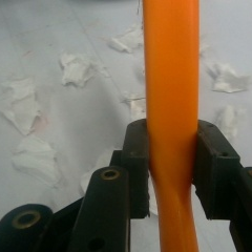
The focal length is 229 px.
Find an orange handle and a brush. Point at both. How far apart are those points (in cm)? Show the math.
Orange handle: at (171, 74), depth ≈ 8.6 cm
Brush: at (171, 98), depth ≈ 8.8 cm
Difference in the image plane ≈ 0.9 cm
Depth difference = 8.8 - 8.6 = 0.2 cm
Total distance = sqrt(difference in the image plane^2 + depth difference^2) = sqrt(0.9^2 + 0.2^2) = 0.9 cm
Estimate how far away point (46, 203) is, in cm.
20.4
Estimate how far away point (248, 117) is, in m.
0.261
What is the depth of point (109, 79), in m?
0.277
